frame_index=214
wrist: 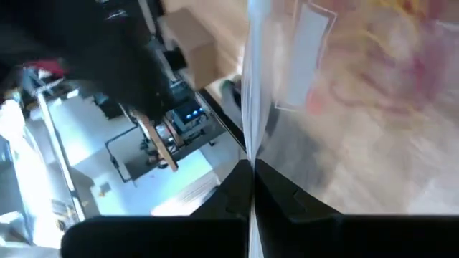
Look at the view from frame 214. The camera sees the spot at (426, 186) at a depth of nineteen centimetres.
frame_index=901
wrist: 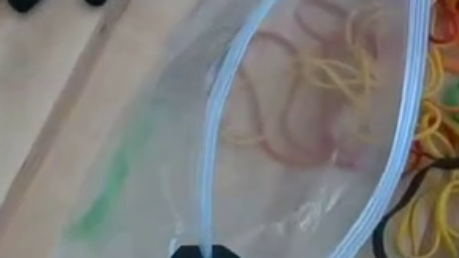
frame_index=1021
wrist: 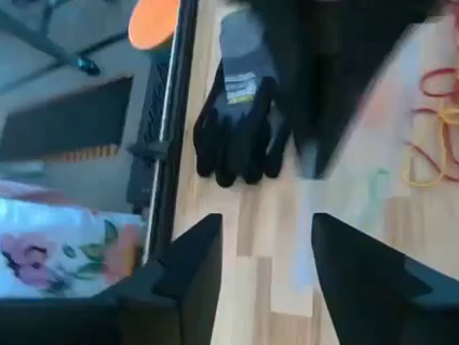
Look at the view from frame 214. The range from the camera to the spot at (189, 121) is three hundred sixty-four centimetres.
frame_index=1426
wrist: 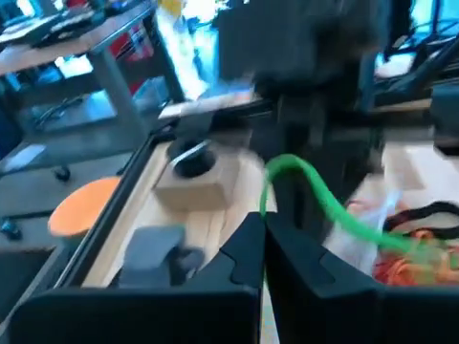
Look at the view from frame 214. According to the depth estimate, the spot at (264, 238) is eight centimetres from the camera.
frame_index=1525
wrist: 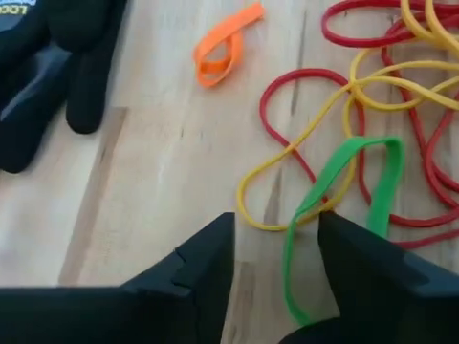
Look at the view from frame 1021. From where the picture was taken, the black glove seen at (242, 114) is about forty centimetres away.
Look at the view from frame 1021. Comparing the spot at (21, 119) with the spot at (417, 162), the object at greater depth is the spot at (21, 119).
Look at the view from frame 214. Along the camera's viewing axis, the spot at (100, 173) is four hundred seven centimetres out.
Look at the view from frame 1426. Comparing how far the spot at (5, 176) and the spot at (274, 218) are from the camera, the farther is the spot at (5, 176).
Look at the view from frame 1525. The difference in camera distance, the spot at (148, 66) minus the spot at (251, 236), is four centimetres.
